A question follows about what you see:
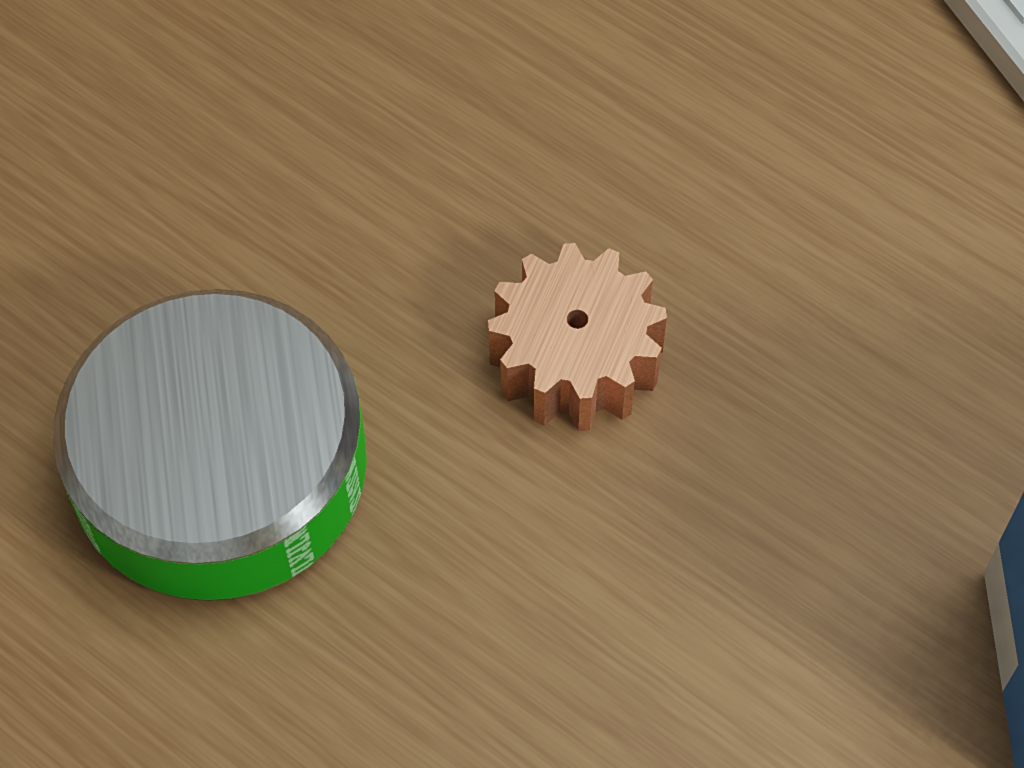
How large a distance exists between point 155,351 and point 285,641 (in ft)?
0.291

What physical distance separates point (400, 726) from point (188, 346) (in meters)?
0.121

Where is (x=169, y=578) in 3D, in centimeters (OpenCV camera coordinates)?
(-9.4, 5.3, 57.5)

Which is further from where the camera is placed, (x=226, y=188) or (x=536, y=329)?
(x=226, y=188)

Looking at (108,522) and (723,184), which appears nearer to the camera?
(108,522)

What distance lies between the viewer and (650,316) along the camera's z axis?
610 millimetres

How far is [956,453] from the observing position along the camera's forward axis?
0.612 metres

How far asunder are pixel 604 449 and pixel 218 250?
0.135m

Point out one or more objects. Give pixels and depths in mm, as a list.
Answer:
- gear [576, 336]: 607 mm

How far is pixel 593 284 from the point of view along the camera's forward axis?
24.22 inches

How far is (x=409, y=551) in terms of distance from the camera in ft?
1.963

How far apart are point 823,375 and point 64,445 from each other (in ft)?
0.725

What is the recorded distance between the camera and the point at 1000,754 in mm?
569

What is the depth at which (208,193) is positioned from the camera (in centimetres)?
65.5

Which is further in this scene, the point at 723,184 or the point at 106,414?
the point at 723,184

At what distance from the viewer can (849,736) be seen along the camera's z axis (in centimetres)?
57.2

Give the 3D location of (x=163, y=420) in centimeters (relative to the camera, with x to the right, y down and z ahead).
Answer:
(-9.6, 1.0, 57.9)

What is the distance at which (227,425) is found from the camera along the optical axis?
57.8 cm
